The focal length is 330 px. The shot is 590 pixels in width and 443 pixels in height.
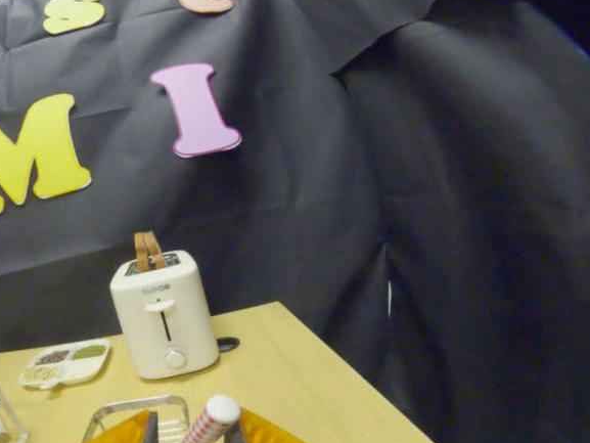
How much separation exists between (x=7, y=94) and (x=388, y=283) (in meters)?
1.183

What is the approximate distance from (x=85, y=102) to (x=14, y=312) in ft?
2.062

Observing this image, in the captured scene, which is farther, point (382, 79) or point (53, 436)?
point (382, 79)

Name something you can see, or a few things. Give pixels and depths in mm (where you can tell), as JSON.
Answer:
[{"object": "white toaster", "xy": [163, 316], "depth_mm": 362}, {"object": "divided snack tray", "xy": [65, 363], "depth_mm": 394}, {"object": "spoon", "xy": [196, 441]}]

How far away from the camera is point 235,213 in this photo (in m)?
0.769

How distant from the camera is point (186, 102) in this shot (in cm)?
74.0

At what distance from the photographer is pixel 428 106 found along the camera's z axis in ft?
2.001

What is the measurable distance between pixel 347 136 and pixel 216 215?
420 mm

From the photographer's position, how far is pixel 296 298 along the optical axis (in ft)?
2.657

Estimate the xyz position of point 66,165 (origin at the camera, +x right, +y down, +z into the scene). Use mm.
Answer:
(-504, -178, 624)

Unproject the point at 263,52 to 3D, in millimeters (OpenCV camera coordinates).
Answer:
(-39, -551, 814)

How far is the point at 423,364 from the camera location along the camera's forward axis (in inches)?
28.61

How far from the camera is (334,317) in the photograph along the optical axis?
2.756ft

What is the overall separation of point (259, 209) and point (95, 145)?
42.8 centimetres

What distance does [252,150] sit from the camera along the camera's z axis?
2.600ft

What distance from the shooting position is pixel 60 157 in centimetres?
62.0

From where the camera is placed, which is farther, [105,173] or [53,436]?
[105,173]

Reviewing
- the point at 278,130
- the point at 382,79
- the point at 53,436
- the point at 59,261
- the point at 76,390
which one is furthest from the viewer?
the point at 278,130
